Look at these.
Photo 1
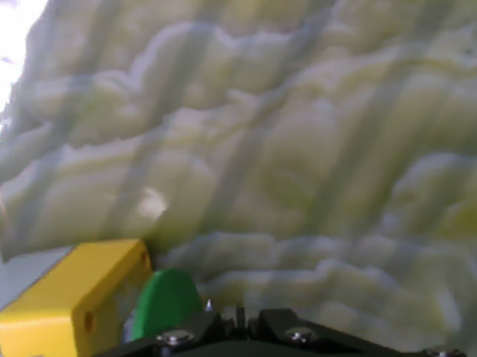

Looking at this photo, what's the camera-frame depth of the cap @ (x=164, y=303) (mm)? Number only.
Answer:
259
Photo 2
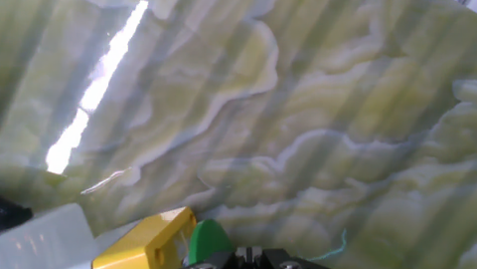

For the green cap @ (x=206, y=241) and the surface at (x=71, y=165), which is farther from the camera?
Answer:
surface at (x=71, y=165)
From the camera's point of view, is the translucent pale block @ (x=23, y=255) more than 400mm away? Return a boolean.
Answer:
False
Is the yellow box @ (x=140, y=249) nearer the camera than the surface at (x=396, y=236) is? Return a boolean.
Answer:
True
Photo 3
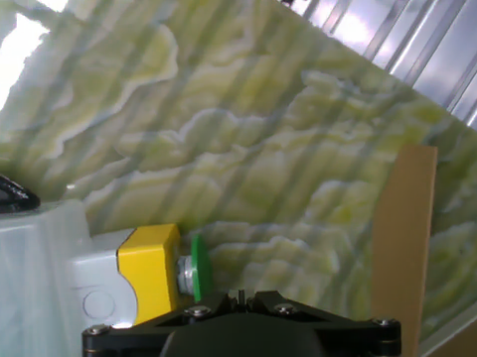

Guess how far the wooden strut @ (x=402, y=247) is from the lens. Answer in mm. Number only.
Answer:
319
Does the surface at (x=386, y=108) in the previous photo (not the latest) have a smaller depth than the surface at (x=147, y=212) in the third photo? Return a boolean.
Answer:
True
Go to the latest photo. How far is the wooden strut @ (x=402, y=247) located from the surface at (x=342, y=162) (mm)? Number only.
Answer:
87
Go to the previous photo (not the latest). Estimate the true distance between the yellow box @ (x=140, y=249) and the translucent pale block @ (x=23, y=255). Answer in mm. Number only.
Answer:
77
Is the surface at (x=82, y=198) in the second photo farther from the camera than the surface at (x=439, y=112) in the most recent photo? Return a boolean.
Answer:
False
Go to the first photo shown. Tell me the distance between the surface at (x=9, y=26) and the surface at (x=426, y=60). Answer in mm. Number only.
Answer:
177
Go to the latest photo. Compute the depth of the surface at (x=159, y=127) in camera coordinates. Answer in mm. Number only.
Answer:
364
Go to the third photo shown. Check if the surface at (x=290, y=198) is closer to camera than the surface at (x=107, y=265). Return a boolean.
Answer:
False
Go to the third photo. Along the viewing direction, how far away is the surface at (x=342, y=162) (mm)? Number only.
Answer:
371
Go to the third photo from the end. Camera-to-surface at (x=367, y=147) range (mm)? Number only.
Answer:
263
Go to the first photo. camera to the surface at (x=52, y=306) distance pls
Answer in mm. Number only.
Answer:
239
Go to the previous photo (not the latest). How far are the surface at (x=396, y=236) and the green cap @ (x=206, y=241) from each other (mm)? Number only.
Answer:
117
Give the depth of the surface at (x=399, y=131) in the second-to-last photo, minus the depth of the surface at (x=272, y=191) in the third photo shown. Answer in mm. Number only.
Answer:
-113
